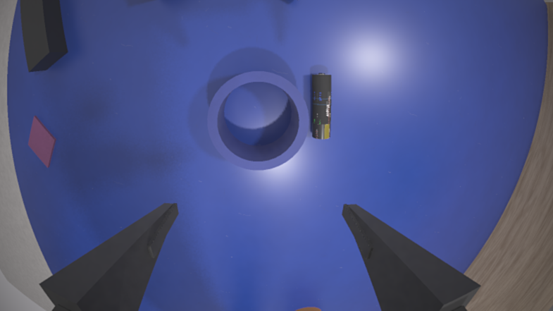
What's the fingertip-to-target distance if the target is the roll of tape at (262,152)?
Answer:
About 14.6 cm from the roll of tape at (262,152).
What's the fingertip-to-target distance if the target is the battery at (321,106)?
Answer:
About 16.4 cm from the battery at (321,106).
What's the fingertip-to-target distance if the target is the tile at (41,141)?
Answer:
About 39.0 cm from the tile at (41,141).
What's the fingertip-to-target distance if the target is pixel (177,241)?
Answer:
About 27.4 cm from pixel (177,241).
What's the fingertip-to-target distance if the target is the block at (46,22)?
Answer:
About 34.4 cm from the block at (46,22).
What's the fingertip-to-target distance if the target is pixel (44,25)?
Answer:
About 34.1 cm from pixel (44,25).
